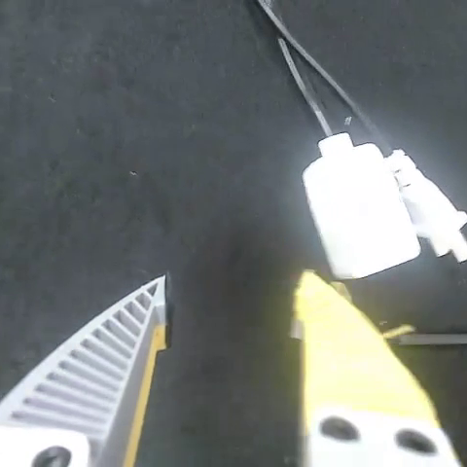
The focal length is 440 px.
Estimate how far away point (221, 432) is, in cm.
17.1
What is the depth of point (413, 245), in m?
0.166
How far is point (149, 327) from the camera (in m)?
0.109
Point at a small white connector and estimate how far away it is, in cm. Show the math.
Location: (438, 223)
Endpoints: (412, 222), (442, 193)
Apparent size = sqrt((442 - 412)^2 + (222 - 193)^2) = 42 px
Real size: about 1.7 cm
Distance = focal length * real size / apparent size = 440 * 1.7 / 42 = 17.8 cm
